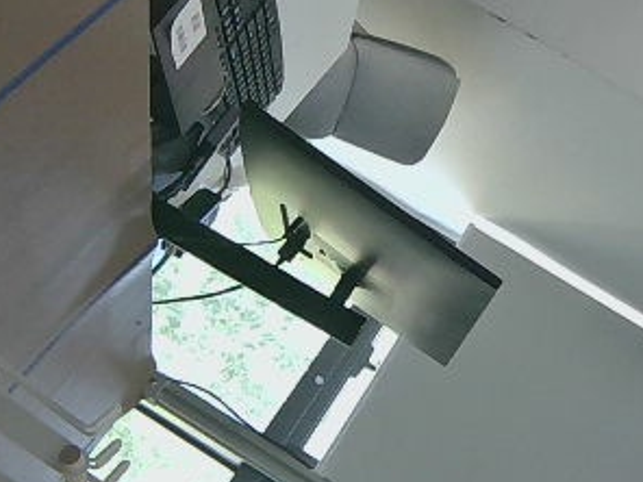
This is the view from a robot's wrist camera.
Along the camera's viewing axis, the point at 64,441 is twenty-six inches out.
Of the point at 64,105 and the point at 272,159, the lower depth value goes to the point at 64,105.
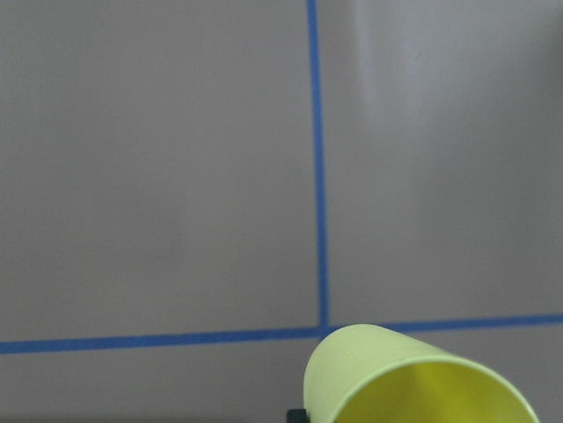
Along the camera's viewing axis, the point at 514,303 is sixteen inches out.
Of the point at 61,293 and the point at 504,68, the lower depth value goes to the point at 61,293.
